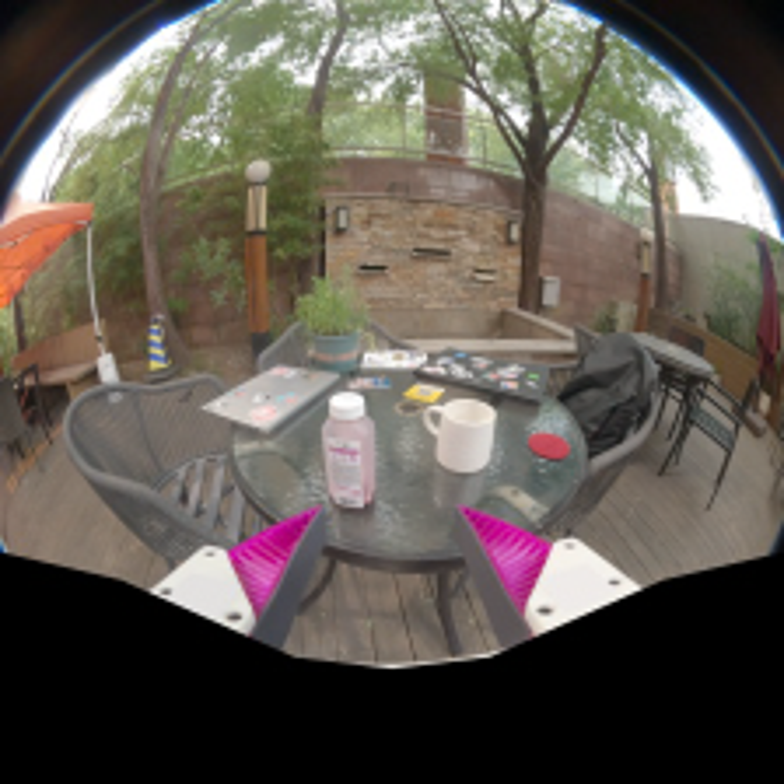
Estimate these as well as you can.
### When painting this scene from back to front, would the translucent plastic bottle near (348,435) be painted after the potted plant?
yes

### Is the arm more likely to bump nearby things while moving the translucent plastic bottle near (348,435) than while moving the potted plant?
no

